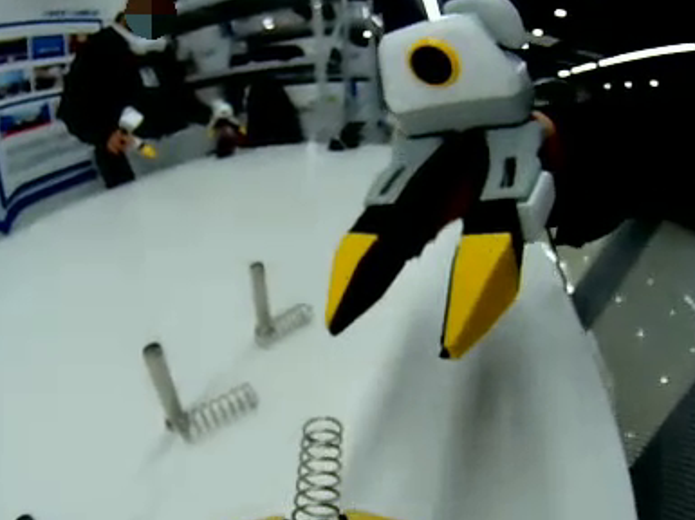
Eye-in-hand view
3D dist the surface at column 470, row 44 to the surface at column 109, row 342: 342 mm.
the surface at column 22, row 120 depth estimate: 1507 mm.
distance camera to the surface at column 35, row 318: 323 mm.
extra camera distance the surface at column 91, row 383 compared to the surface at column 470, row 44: 68 mm.
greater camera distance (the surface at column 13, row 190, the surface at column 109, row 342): The surface at column 13, row 190.
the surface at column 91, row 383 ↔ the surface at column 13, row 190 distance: 2177 mm.
